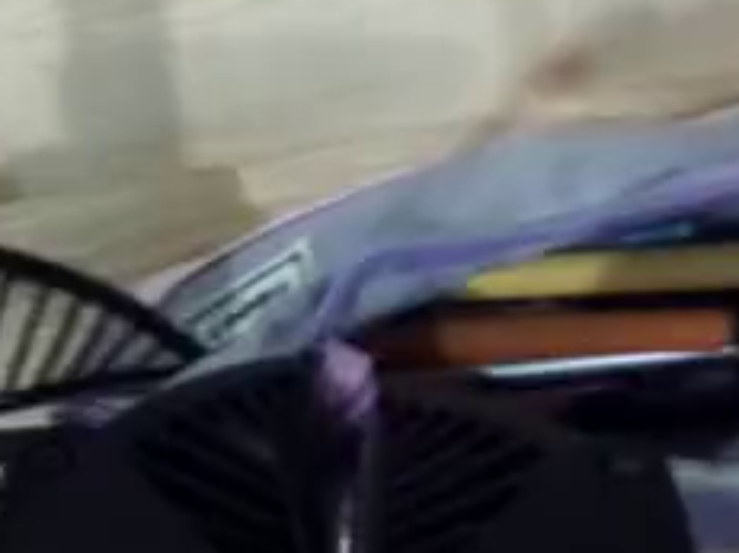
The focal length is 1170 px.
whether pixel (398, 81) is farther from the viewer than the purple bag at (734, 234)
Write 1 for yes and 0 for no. 1
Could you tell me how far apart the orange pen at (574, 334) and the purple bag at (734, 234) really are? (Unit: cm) 4.2 cm
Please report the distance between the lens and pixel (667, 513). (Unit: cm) 13.8 cm
